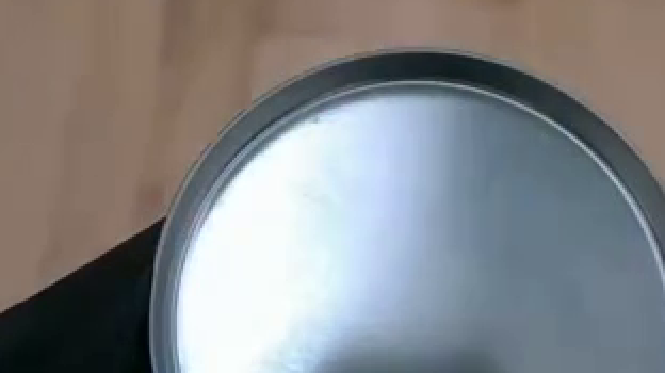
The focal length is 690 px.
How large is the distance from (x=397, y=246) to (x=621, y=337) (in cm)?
3.2

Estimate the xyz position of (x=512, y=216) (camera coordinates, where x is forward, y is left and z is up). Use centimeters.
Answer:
(9.9, -2.6, -0.4)

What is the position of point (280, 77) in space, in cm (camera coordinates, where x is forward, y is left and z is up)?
(34.8, 2.6, 5.5)

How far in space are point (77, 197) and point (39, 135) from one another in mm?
41

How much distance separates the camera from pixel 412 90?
0.332ft

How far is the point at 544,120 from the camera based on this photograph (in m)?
0.099

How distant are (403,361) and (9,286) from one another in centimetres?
29.9

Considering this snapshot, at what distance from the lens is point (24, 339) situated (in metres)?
0.067

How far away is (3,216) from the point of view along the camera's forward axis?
1.152 ft

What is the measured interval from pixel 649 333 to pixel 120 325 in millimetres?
66

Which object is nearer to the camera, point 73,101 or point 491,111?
point 491,111

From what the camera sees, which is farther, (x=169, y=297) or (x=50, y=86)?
(x=50, y=86)

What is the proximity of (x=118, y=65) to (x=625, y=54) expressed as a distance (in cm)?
25.8

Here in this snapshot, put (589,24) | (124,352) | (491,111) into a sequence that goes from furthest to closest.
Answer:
(589,24)
(491,111)
(124,352)

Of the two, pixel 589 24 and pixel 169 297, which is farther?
pixel 589 24

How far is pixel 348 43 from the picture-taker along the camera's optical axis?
34.7 cm

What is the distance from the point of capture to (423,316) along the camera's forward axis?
0.098m

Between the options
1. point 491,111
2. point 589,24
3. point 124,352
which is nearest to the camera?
point 124,352

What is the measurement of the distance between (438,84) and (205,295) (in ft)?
0.147

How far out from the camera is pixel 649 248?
93mm

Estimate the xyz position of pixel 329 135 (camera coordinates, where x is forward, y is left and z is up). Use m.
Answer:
(0.102, 0.000, 0.008)

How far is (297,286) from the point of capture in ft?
0.324

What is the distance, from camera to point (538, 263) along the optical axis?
0.318ft
